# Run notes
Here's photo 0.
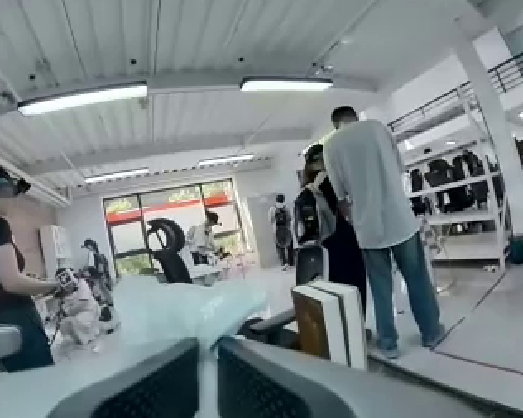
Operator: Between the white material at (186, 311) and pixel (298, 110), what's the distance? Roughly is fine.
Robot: 14 ft
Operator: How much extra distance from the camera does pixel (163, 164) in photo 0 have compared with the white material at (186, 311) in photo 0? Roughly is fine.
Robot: 14 ft
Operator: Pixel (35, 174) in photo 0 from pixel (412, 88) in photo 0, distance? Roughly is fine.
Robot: 22 ft
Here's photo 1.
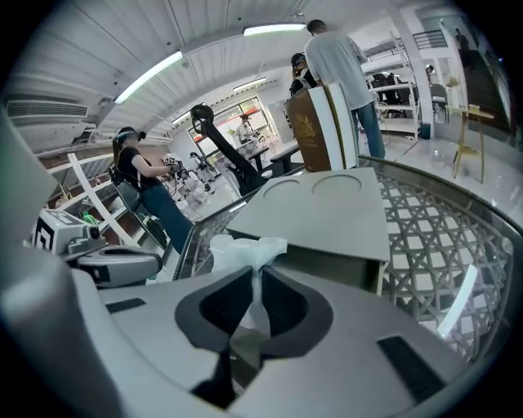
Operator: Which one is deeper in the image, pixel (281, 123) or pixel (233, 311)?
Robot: Pixel (281, 123)
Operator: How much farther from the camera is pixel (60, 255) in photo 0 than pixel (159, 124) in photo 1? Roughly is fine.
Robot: 3 ft
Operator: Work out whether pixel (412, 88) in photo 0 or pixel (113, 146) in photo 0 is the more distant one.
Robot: Pixel (412, 88) in photo 0
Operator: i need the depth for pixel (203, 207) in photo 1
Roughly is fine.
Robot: 9 ft
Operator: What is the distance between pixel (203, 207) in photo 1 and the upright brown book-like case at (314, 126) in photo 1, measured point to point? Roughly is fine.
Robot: 10 ft
